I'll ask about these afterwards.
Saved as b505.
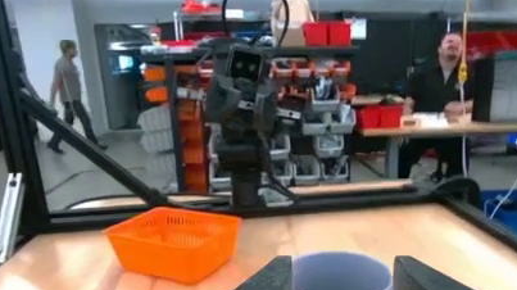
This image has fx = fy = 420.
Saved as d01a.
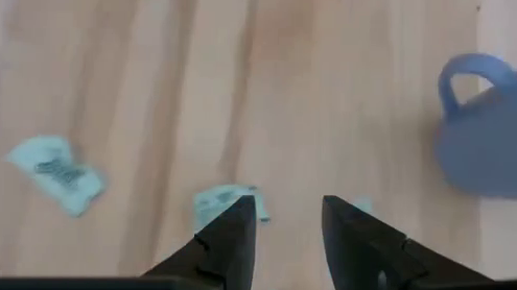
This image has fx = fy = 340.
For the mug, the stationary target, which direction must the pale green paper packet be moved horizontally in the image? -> right
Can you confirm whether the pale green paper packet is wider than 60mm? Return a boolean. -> False
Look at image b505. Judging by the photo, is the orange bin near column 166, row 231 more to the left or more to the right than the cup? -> left
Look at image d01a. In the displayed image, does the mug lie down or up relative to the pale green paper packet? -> up
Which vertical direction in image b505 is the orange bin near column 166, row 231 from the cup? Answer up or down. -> up
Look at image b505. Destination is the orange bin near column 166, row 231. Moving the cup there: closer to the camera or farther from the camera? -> farther
